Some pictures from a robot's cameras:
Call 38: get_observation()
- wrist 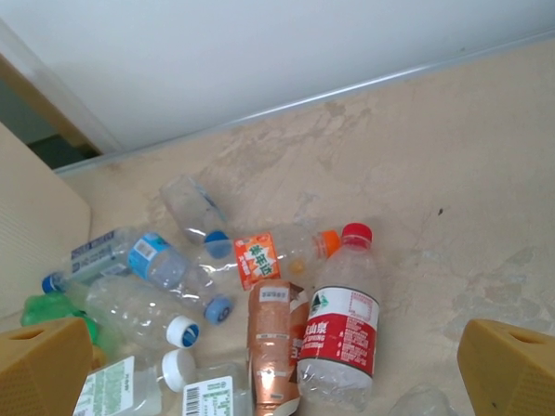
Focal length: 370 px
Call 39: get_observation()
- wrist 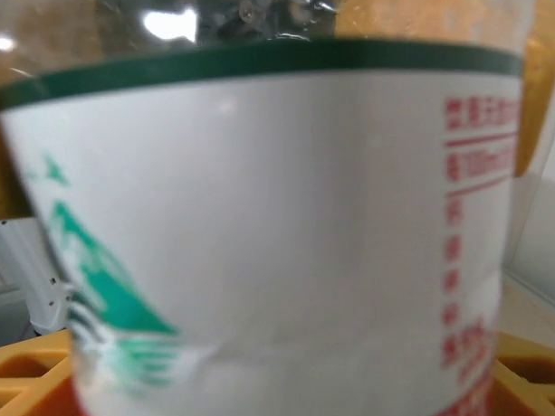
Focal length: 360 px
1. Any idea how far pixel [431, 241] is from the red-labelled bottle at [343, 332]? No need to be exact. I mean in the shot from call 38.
0.15 m
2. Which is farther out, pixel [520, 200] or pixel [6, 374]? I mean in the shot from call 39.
pixel [520, 200]
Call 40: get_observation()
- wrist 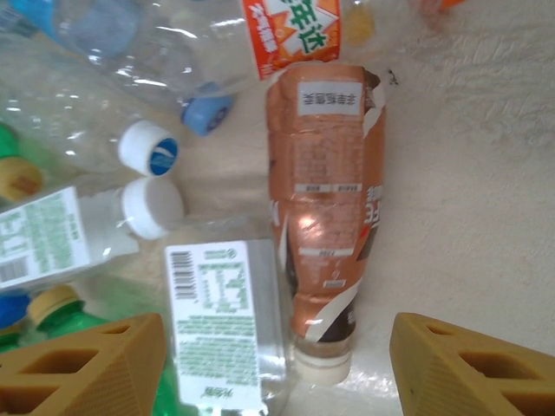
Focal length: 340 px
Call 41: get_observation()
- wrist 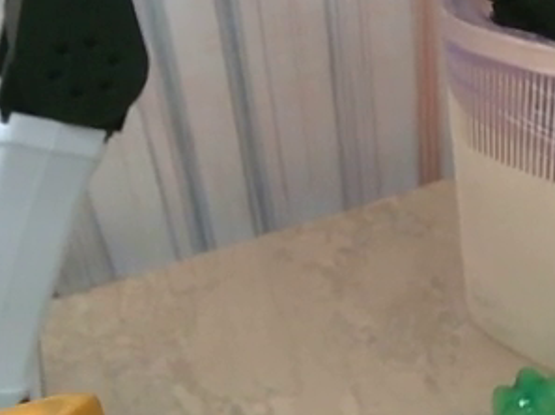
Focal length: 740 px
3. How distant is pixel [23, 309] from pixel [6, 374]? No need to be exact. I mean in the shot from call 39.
0.78 m
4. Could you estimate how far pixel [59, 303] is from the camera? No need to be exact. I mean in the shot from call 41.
0.78 m
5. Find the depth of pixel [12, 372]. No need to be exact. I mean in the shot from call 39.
0.07 m
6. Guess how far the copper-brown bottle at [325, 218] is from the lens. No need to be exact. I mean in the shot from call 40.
0.16 m
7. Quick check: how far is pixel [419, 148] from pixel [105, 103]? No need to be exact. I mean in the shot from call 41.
0.59 m
